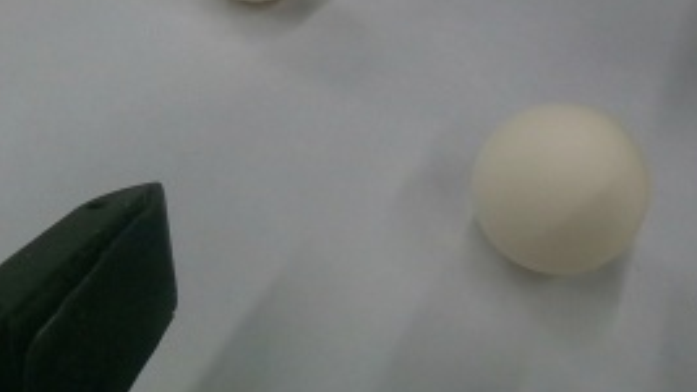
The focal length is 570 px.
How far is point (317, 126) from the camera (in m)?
0.166
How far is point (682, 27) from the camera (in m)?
0.228
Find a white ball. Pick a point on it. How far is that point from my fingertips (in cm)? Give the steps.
Where the fingertips would meet: at (429, 205), depth ~ 11.4 cm
White ball: at (559, 171), depth ~ 11.8 cm
Forward = object depth - fingertip depth = 11.8 - 11.4 = 0.4 cm
Right of the fingertips ~ 2.8 cm
Down from the fingertips ~ -0.7 cm
Total distance = sqrt(forward**2 + right**2 + down**2) = sqrt(0.4**2 + 2.8**2 + (-0.7)**2) = 2.9 cm
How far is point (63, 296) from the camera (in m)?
0.063
